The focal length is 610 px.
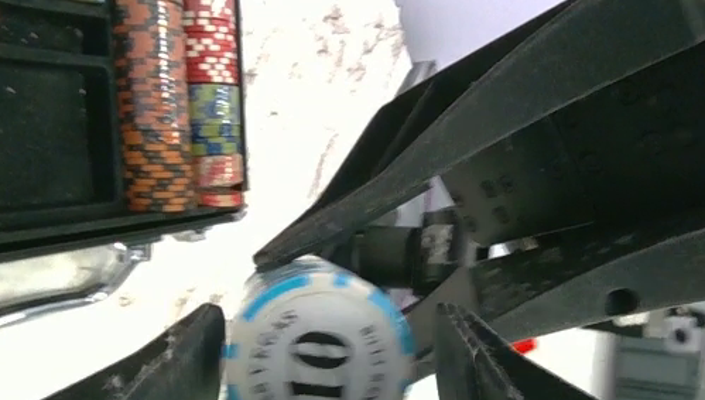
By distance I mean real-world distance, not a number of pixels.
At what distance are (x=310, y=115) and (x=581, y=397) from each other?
475 mm

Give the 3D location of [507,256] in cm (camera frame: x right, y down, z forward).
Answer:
(4.8, 1.8, 18.9)

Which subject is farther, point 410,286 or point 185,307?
point 410,286

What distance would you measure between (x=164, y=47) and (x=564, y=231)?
9.05 inches

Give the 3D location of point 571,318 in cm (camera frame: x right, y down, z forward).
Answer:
(5.7, 3.1, 15.7)

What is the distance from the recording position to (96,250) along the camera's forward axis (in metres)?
0.339

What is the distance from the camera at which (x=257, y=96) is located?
0.475 metres

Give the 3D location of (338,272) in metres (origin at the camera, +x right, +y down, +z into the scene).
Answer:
(-0.003, 0.015, 0.128)

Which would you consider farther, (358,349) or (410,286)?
(410,286)

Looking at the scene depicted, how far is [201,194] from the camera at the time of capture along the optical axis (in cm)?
36.1

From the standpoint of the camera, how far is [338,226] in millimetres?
158

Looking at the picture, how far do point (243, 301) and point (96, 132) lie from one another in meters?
0.230

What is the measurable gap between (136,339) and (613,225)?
290 mm

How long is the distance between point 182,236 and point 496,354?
1.048 ft

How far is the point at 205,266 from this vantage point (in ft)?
1.381

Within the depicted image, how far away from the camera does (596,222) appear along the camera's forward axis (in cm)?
17.9

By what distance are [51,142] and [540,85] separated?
0.252 meters

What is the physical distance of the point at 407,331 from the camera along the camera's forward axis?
127 mm

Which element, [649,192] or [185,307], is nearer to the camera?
[649,192]

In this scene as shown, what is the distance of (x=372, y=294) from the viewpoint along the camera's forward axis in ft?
0.411

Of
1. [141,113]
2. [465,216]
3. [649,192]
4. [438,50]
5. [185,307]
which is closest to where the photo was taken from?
[649,192]

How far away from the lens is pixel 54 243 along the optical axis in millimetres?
279

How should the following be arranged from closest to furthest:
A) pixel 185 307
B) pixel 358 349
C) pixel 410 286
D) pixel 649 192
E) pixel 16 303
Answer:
pixel 358 349, pixel 649 192, pixel 16 303, pixel 185 307, pixel 410 286
